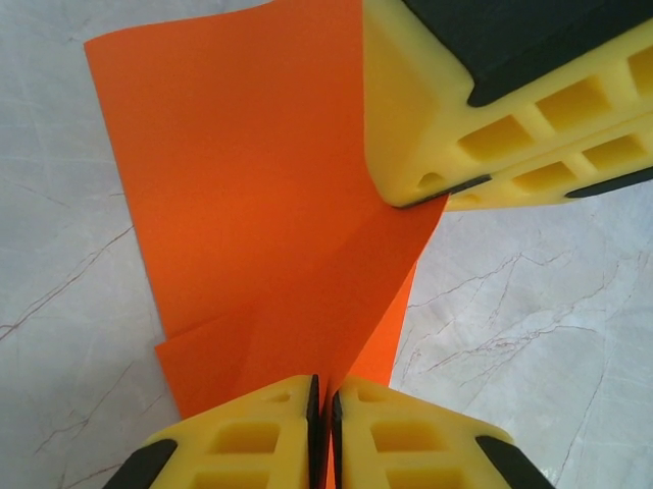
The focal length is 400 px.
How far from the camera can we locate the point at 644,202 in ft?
0.89

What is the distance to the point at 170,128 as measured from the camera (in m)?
0.13

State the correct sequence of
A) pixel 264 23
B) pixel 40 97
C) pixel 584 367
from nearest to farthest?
pixel 40 97, pixel 264 23, pixel 584 367

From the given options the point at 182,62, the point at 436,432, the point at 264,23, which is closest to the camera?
the point at 436,432

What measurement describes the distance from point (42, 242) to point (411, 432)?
0.339 ft

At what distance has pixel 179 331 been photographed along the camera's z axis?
114 millimetres

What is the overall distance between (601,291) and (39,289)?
9.85 inches

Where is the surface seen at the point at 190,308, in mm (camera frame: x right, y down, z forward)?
(-38, 18, 117)

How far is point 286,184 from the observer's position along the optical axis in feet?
0.47

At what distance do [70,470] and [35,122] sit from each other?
0.311ft

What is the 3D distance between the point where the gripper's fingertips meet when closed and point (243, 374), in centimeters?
3.3

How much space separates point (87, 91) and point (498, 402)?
184 mm

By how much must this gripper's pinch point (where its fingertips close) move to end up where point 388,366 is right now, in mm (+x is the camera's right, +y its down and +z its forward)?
(23, 7, 48)

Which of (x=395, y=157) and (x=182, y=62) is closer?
(x=395, y=157)

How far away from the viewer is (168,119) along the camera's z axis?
13.3 centimetres

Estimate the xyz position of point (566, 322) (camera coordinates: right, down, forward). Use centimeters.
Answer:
(11.9, 3.7, 19.2)

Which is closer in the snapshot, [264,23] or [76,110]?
[76,110]

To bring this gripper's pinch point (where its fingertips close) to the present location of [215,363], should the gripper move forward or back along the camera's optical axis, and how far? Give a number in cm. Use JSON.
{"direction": "forward", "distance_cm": 2.1}

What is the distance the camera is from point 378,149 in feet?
0.27

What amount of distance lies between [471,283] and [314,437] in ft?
0.39

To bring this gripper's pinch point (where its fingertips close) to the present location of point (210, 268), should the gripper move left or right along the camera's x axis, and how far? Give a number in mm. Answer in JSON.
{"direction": "left", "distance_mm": 35}

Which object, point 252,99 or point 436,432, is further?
point 252,99

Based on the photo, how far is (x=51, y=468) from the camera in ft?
0.30

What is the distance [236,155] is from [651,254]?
26.7 centimetres

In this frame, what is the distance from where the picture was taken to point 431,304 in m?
0.16

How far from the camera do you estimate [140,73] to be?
0.13 meters

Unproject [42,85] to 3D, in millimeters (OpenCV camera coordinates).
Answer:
(-84, -49, 120)
